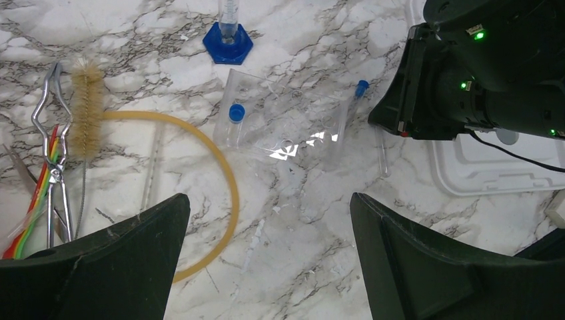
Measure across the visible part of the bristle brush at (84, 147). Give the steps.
Actual span ≈ 16.1 cm
Endpoints: (83, 212), (87, 59)
Span in the image = √((87 − 83)² + (212 − 59)²) = 153 px
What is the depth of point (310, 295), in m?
0.307
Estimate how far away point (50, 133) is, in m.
0.285
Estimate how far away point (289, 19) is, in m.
0.361
